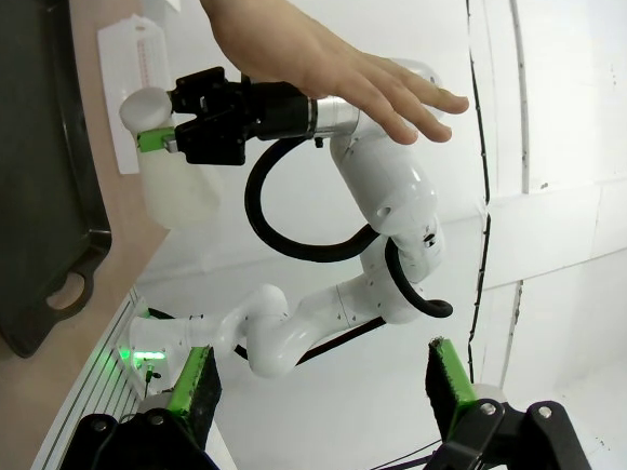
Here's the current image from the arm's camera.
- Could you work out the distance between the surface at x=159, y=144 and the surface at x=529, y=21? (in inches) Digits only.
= 70.1
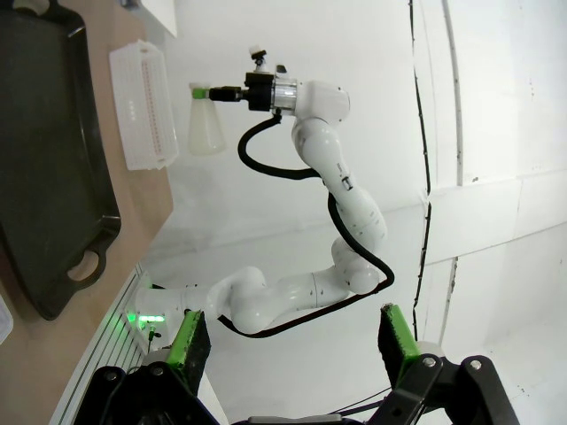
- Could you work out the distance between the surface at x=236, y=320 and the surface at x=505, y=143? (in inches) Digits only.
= 71.5
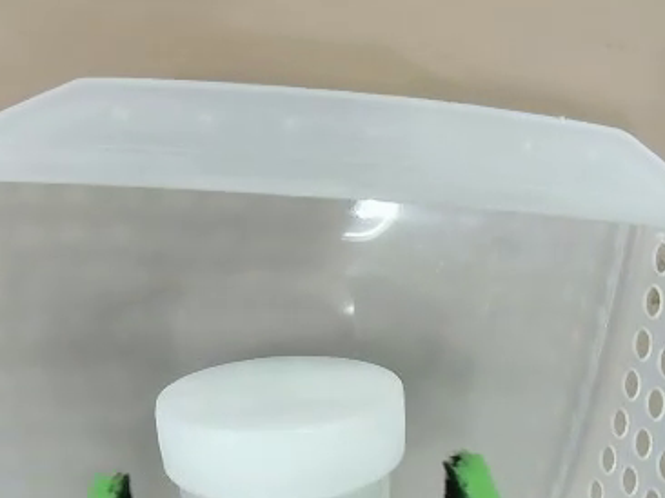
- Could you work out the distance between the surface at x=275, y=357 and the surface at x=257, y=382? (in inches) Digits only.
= 0.6
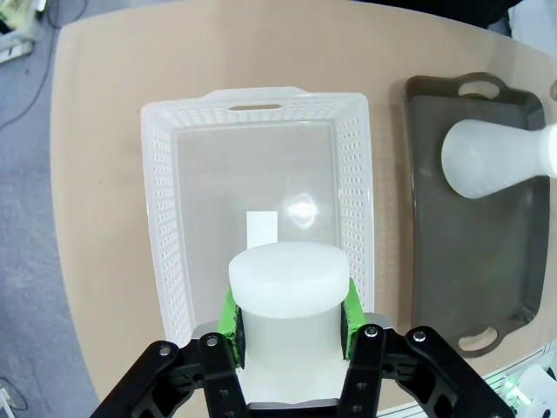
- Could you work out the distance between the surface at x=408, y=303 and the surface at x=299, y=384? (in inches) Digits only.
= 12.5
